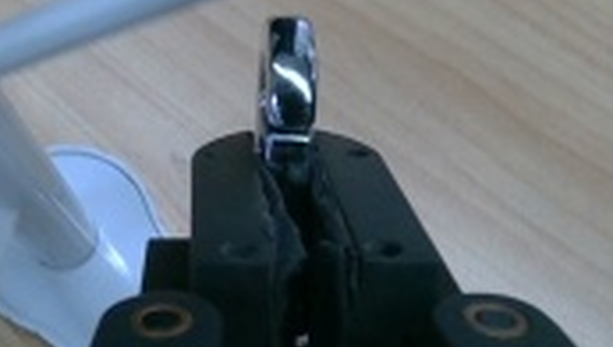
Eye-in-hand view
In this picture, how far from the camera is point (x=444, y=72)? Give it in m.
0.268 metres

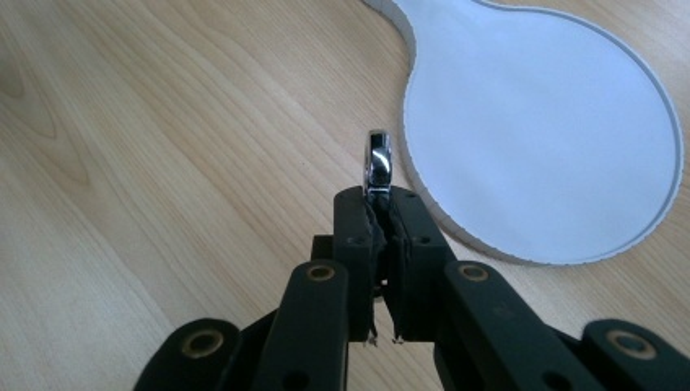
In this picture, how far from the camera is point (x=585, y=96)? Give it in m.
0.219 metres

